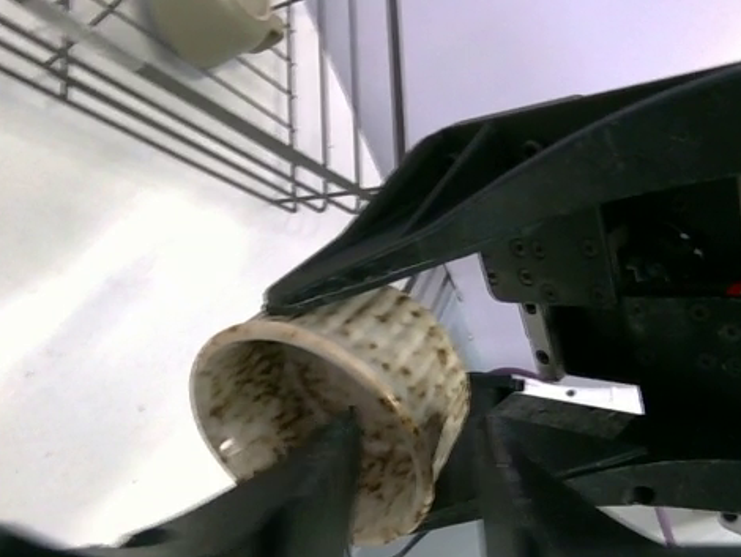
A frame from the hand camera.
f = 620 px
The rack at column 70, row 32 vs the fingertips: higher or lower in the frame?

Higher

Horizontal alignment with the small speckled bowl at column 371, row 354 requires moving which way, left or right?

Left

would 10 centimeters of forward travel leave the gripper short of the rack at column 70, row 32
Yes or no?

Yes

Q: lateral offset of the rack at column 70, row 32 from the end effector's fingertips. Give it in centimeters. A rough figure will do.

14 centimeters left

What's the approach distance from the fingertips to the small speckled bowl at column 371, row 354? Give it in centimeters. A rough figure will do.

1 centimeter

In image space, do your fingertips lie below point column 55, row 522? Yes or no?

No

